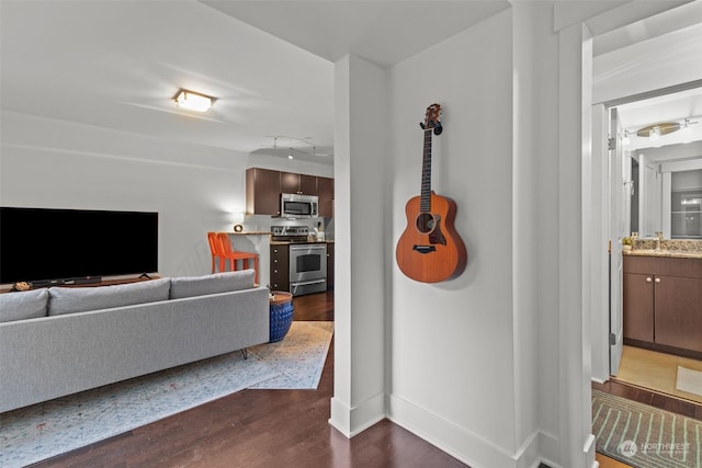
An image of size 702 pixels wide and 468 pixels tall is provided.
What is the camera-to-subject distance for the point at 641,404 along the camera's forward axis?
2145 mm

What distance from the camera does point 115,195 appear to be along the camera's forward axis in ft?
14.2

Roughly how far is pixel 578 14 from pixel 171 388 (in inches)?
130

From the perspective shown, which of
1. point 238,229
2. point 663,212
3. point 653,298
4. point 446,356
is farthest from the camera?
point 238,229

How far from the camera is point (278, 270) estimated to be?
17.9 ft

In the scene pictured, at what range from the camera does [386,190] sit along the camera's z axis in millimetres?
2061

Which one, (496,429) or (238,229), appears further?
(238,229)

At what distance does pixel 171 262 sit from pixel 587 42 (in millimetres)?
5067

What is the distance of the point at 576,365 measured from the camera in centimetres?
155

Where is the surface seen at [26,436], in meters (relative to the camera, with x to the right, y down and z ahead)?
(-1.85, 1.16, 1.87)

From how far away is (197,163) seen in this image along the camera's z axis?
5039 millimetres

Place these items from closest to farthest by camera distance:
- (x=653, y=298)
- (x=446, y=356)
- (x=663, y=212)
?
(x=446, y=356), (x=653, y=298), (x=663, y=212)

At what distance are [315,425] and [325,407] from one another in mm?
205

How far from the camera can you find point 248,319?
2824mm

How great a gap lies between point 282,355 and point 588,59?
9.83 ft

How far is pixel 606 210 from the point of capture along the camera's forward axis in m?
2.33

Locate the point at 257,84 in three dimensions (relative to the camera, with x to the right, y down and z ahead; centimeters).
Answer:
(-84, -134, 294)

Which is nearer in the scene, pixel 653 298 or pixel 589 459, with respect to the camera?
pixel 589 459

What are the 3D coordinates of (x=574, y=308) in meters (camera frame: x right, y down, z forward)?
(1.06, 0.35, 1.56)

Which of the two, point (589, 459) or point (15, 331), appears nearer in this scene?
point (589, 459)

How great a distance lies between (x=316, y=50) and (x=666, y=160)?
408 cm

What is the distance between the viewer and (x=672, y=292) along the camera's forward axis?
2900 millimetres

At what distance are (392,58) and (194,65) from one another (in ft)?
5.20
